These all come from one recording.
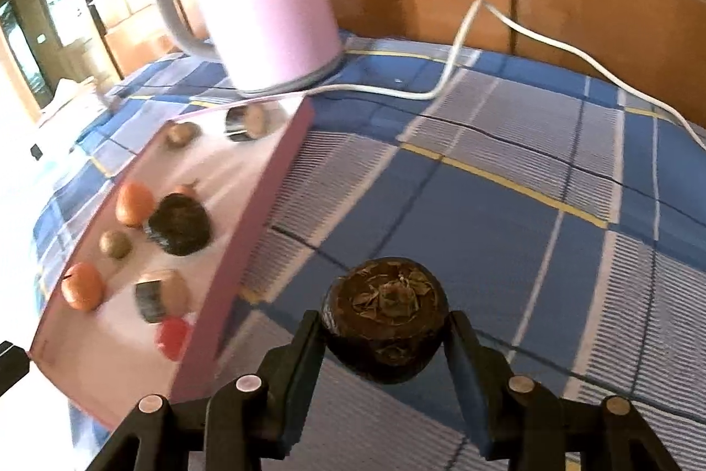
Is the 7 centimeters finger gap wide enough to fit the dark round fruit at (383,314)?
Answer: yes
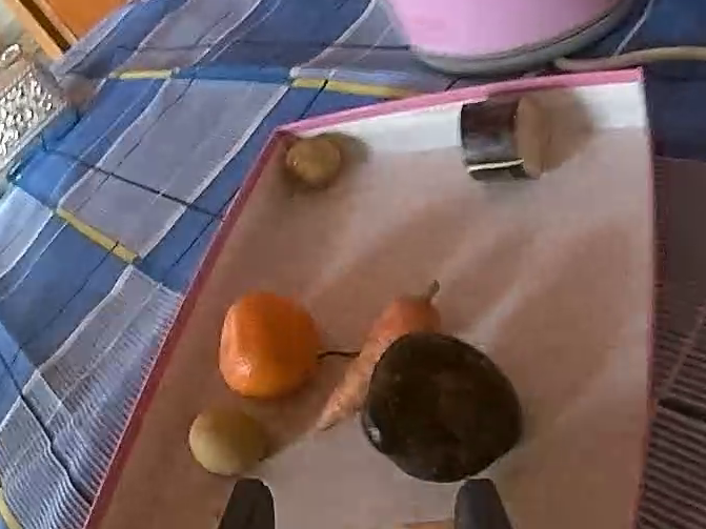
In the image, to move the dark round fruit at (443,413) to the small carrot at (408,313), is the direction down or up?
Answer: up
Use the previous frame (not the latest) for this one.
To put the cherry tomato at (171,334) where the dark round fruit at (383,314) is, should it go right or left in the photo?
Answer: right
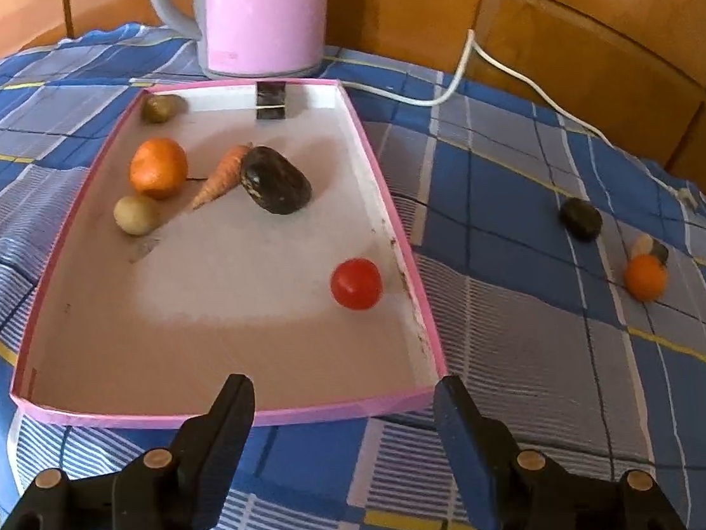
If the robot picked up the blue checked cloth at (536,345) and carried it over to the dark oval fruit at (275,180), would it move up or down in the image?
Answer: up
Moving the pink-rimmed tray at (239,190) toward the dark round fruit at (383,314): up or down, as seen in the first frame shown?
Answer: down
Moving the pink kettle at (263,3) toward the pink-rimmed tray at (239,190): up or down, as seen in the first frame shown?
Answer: down
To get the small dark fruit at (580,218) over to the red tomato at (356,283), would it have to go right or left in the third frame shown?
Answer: left
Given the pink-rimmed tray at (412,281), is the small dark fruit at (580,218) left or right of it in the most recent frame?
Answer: right
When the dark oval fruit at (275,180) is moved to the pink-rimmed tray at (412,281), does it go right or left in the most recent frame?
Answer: right
